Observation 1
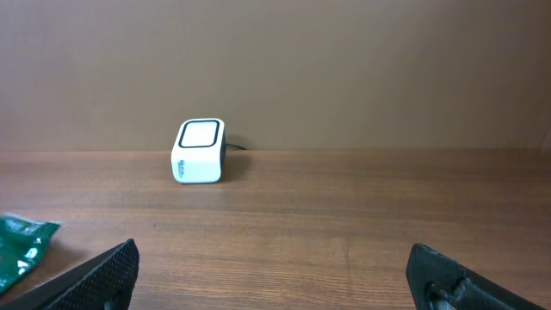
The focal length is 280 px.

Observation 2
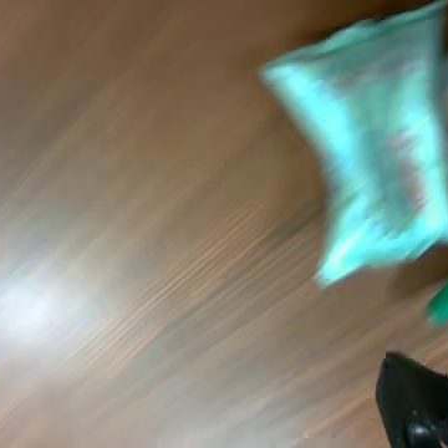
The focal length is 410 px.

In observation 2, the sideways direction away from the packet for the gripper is left.
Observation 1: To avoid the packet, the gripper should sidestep right.
